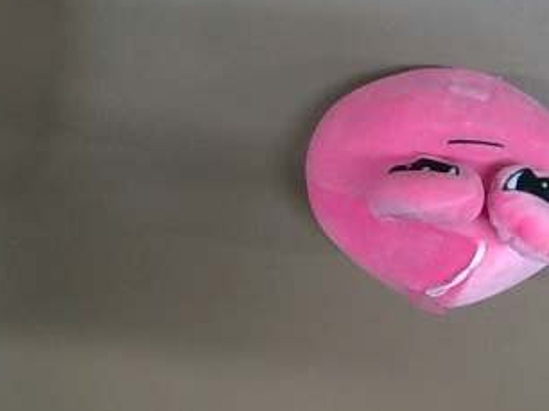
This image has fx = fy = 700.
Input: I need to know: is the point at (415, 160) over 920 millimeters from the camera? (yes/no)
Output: No.
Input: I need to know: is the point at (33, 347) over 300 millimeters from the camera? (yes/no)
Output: Yes.
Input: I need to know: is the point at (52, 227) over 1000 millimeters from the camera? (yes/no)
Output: No.
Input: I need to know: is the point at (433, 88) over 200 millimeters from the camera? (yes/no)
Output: Yes.
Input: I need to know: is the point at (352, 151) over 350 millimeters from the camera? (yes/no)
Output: Yes.
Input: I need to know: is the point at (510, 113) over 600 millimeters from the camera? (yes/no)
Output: No.
